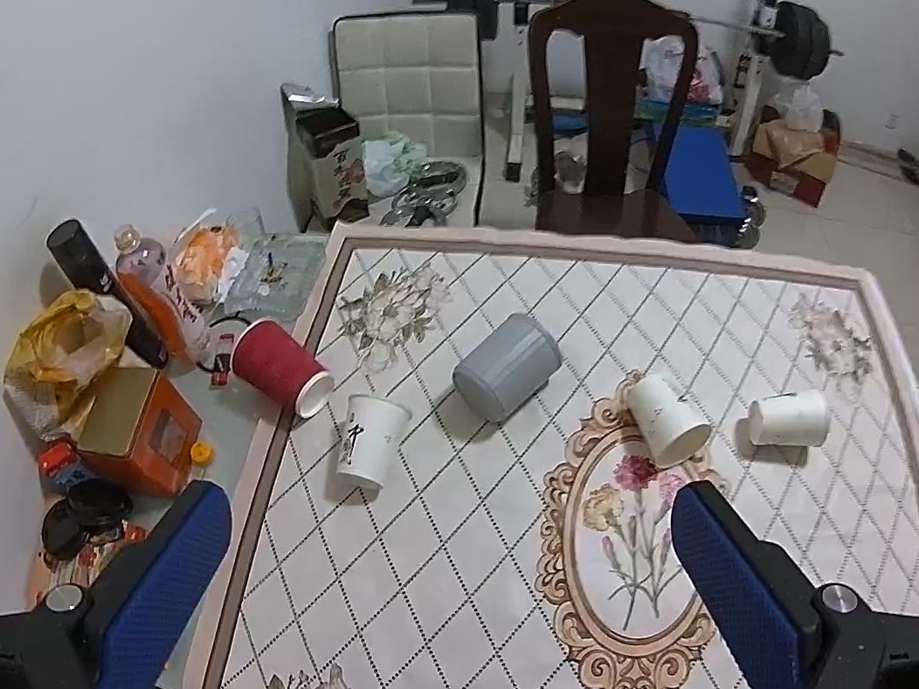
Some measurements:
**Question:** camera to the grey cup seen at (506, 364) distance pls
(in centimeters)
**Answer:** 57.0 centimeters.

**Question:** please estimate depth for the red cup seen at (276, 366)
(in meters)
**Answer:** 0.598 meters.

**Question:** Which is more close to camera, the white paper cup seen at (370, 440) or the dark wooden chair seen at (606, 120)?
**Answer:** The white paper cup.

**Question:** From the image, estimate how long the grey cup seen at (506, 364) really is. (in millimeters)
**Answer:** 121 millimeters.

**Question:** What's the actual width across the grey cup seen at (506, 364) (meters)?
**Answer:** 0.081 meters.

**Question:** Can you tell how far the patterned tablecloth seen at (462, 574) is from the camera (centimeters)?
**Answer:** 50.2 centimeters.

